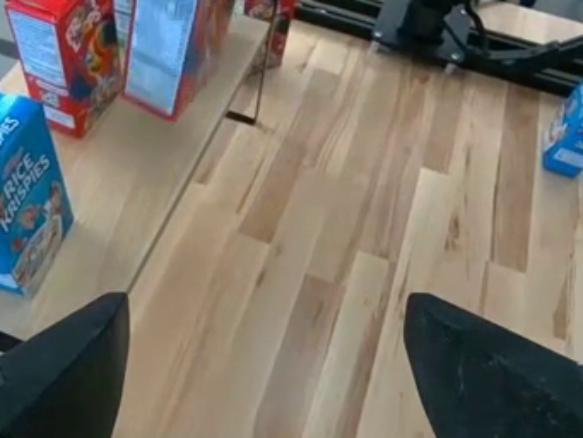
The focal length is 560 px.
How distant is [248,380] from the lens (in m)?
0.508

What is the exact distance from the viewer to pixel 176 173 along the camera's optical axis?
44.3 cm

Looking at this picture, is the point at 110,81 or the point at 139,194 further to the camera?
the point at 110,81

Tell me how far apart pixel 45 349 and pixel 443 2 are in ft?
2.515

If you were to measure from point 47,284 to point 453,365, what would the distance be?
1.118ft

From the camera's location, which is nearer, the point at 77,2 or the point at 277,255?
the point at 77,2

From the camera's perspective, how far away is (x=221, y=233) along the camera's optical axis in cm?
59.1

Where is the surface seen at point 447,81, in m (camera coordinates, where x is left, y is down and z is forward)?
(-0.209, -0.188, 0.787)

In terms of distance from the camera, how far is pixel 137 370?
0.494 meters

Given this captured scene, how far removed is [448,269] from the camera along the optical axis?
0.612m

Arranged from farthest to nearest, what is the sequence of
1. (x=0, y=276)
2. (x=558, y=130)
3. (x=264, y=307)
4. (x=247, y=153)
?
(x=558, y=130) → (x=247, y=153) → (x=264, y=307) → (x=0, y=276)

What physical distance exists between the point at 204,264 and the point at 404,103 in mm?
358

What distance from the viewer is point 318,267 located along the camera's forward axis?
1.924ft

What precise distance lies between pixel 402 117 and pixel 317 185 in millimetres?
168

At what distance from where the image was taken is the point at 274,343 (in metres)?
0.533

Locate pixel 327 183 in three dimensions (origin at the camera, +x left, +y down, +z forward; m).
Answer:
(-0.040, -0.040, 0.651)

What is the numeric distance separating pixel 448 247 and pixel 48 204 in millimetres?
435

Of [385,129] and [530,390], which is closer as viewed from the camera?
[530,390]

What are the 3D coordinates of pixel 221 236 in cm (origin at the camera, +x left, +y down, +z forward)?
(7.6, 1.9, 58.8)

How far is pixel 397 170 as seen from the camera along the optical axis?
2.232 ft

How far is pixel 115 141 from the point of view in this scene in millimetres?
449

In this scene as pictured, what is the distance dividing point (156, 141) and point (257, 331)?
207mm

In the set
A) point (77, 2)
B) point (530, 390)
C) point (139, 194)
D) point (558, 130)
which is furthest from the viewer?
point (558, 130)
